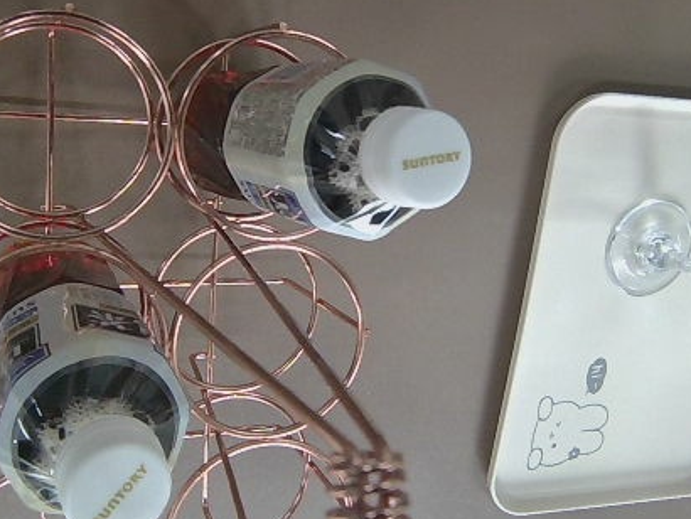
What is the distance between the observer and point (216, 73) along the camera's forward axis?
1.277ft

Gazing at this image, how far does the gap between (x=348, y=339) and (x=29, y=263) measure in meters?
0.221

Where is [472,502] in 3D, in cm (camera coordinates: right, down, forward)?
(9.1, 17.4, 57.9)

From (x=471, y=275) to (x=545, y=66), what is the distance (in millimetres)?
139

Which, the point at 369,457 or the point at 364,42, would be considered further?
the point at 364,42

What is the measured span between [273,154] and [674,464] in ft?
1.606

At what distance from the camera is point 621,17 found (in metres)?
0.489

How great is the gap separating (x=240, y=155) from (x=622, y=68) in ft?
0.974

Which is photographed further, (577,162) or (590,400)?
(590,400)

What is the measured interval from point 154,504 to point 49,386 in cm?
5.2

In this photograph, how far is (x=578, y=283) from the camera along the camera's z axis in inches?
21.46

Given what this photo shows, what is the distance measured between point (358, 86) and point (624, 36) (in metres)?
0.289

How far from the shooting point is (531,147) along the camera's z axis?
1.633 ft

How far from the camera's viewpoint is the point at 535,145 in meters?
0.498

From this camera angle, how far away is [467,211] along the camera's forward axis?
19.58 inches

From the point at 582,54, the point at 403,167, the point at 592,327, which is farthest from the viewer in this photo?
the point at 592,327

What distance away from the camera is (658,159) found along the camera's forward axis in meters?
0.533

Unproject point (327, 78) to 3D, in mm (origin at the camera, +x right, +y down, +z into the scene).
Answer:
(-6, -65, 279)

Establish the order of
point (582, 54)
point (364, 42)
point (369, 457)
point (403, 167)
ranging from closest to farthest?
point (369, 457) < point (403, 167) < point (364, 42) < point (582, 54)

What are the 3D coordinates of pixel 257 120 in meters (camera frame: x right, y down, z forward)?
(-0.035, -0.055, 0.305)

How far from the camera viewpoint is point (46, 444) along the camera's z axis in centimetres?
24.0

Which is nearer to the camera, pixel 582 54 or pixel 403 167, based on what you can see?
pixel 403 167

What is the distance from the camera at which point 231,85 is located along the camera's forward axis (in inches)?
13.97
